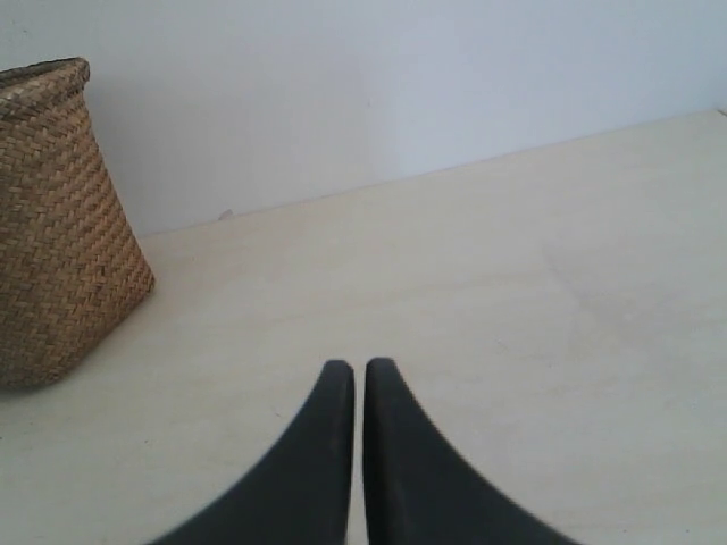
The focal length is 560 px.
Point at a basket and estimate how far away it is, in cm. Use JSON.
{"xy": [57, 227], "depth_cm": 47.2}
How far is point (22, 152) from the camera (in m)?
0.443
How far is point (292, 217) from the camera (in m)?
0.688
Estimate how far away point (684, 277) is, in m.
0.421
